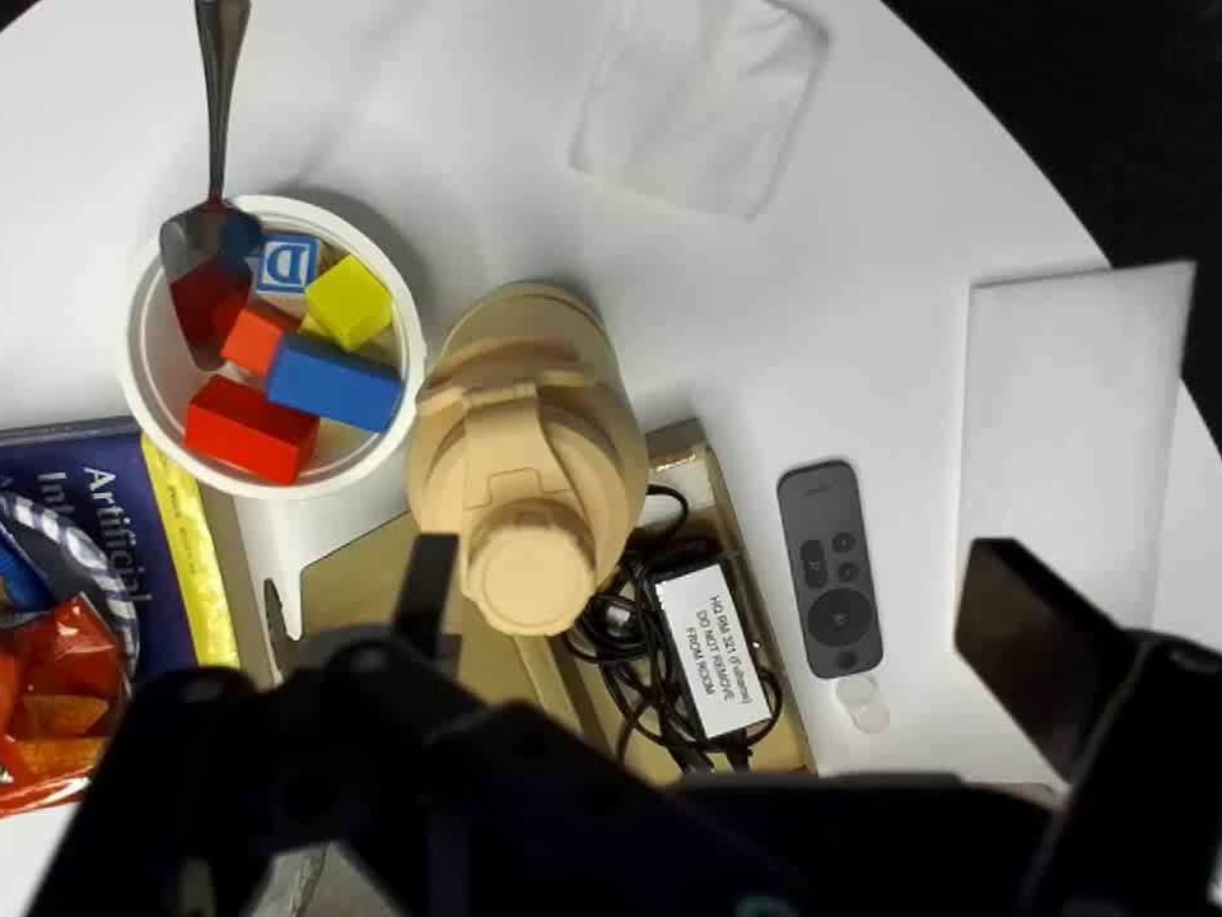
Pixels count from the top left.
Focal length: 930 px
After a 90-degree clockwise rotation of the image, is the tan bottle at (526, 466) positioned below or above the blue block at (327, 383)? below
A horizontal scan of the image sees the blue block at (327, 383) before the tan bottle at (526, 466). At which edge, left or right, does the scan finish? right
For a time-of-flight sensor at the lens, would the tan bottle at (526, 466) or the blue block at (327, 383) return its echo earlier? Answer the blue block at (327, 383) or the tan bottle at (526, 466). the tan bottle
If a fog effect that thickens with distance were added to this image, which of the blue block at (327, 383) or the tan bottle at (526, 466) would look more washed out? the blue block
